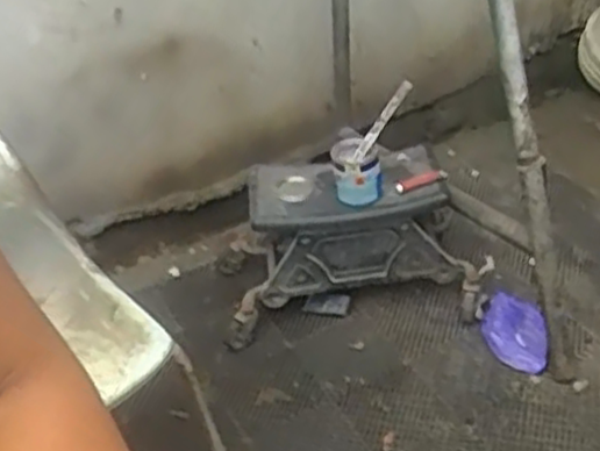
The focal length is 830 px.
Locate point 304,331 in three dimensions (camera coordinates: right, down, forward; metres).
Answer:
(0.010, 0.258, 2.014)

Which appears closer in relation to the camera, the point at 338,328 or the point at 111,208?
the point at 338,328

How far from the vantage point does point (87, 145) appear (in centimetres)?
233.2

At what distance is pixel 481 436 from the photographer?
1.695 m

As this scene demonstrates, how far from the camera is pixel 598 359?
71.21 inches

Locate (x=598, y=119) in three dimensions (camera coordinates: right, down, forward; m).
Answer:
(0.973, -0.347, 2.644)

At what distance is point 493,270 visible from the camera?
2.091m

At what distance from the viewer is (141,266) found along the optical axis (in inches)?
98.02

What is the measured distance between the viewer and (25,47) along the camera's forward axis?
2.065 metres

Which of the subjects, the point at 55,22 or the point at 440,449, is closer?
the point at 440,449

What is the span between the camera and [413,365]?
6.091 ft

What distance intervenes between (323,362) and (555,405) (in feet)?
1.727

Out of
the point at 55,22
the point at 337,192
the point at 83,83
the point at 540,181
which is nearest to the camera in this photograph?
the point at 540,181

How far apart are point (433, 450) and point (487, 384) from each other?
20.9cm

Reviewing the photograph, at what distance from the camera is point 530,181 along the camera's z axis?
1639mm

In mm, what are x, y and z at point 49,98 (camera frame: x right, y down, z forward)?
(-674, -344, 2259)

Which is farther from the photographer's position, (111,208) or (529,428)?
(111,208)

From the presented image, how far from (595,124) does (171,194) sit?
1.364 metres

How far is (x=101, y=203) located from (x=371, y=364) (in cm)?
97.2

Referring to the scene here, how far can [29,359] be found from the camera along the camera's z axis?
34.7 centimetres

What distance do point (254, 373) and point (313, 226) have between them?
0.388 m

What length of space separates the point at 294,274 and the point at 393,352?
0.291 m

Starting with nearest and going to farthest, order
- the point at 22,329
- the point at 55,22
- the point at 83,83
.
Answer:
the point at 22,329
the point at 55,22
the point at 83,83
